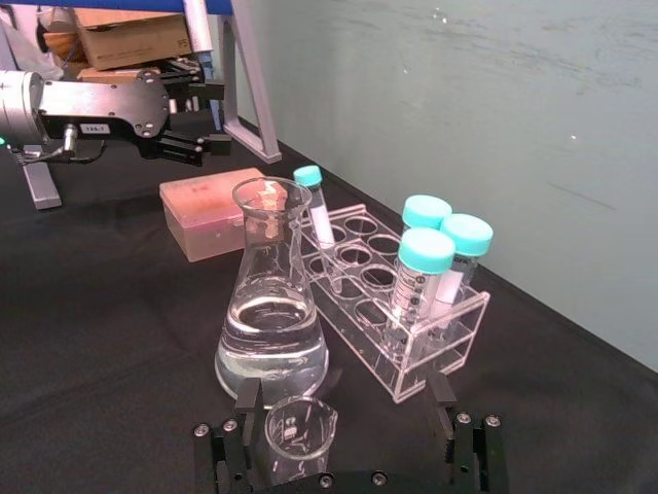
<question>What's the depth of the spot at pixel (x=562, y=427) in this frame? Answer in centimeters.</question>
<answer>29 centimeters.</answer>
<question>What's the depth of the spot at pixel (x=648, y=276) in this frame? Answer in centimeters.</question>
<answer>65 centimeters.</answer>
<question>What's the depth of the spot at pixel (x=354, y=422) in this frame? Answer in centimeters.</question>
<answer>29 centimeters.</answer>
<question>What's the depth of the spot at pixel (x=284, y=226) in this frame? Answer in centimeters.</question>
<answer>23 centimeters.</answer>
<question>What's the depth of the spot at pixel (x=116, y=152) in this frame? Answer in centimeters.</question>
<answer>61 centimeters.</answer>
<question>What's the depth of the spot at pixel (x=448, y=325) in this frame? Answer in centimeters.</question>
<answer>30 centimeters.</answer>
